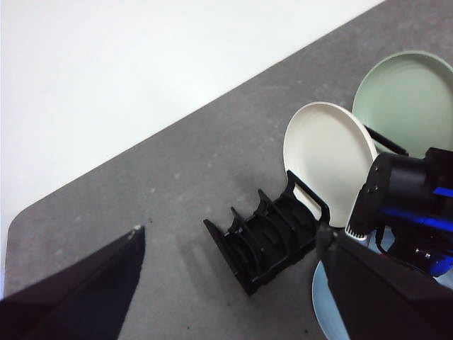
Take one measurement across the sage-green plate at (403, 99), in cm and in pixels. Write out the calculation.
Actual size ≈ 15.0 cm
Opposite edges: (402, 52), (402, 146)
Size in pixels = 146 - 52 = 94 px
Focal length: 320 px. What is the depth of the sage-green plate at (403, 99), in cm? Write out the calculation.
Distance from the camera = focal length × actual size / size in pixels = 320 × 15.0 / 94 = 51.1 cm
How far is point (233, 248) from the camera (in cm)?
55.7
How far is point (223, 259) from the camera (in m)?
0.57
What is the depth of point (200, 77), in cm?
85.1
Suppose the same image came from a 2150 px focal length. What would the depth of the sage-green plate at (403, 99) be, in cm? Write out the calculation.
Distance from the camera = focal length × actual size / size in pixels = 2150 × 15.0 / 94 = 343.1 cm
